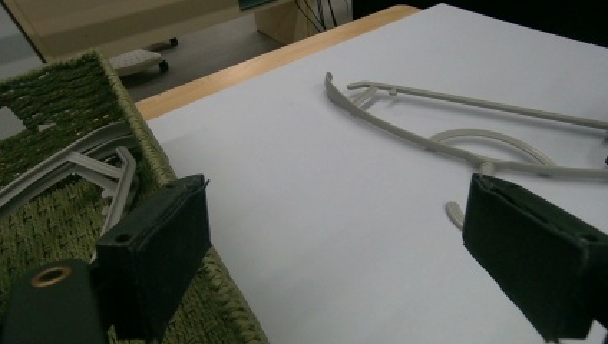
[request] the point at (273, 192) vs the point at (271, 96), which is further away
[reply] the point at (271, 96)
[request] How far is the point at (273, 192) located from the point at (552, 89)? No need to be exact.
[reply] about 38 cm
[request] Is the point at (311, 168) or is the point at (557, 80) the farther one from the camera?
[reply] the point at (557, 80)
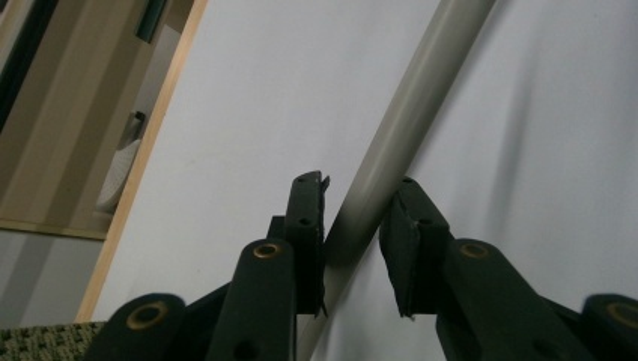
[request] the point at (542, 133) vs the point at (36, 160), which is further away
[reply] the point at (36, 160)
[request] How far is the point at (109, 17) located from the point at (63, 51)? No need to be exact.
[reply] about 22 cm
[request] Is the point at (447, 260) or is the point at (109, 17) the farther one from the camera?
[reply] the point at (109, 17)
